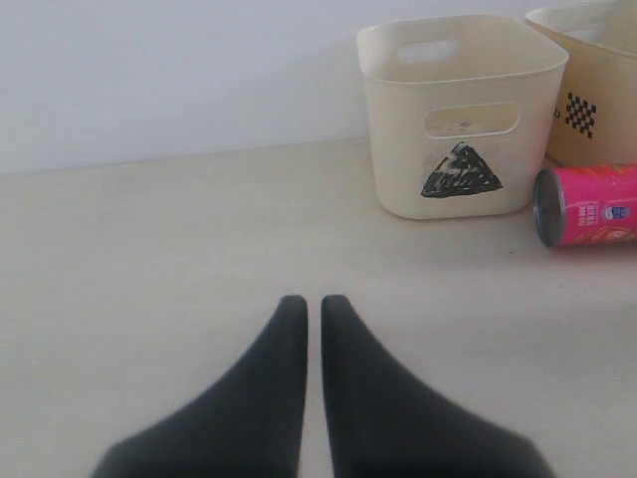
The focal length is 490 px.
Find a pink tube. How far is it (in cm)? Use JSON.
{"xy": [587, 206], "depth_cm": 36.4}
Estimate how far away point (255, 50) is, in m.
0.602
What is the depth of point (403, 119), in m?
0.397
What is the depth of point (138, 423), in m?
0.317
